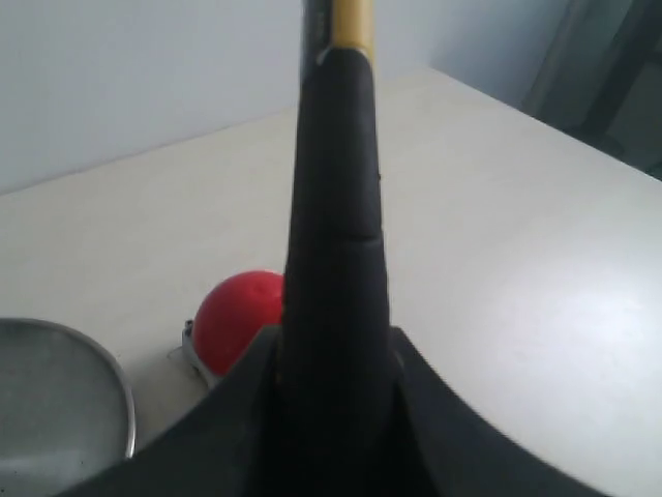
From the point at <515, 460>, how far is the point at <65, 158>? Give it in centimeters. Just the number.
55.6
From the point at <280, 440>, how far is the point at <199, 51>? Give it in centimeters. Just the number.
55.4
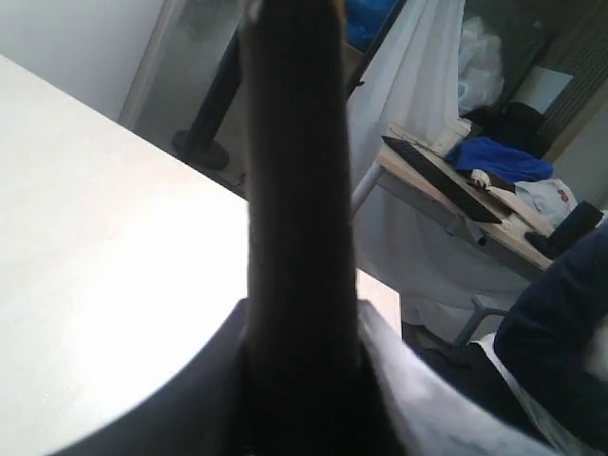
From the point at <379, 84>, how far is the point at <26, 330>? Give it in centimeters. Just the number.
199.3
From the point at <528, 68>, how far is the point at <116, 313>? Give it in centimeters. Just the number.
360.6
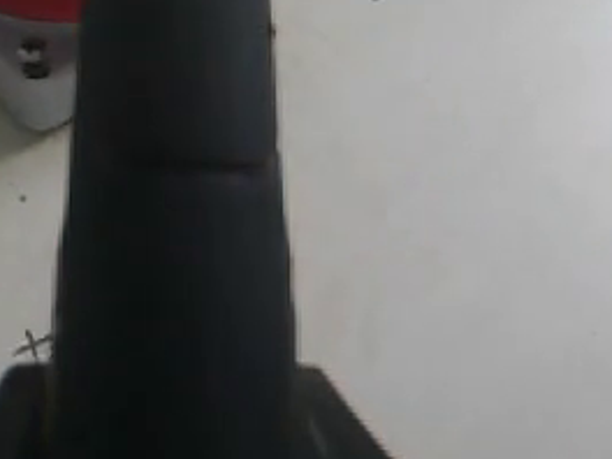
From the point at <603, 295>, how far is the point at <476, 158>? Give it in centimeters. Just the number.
5.2
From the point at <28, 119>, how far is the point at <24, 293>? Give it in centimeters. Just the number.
5.1
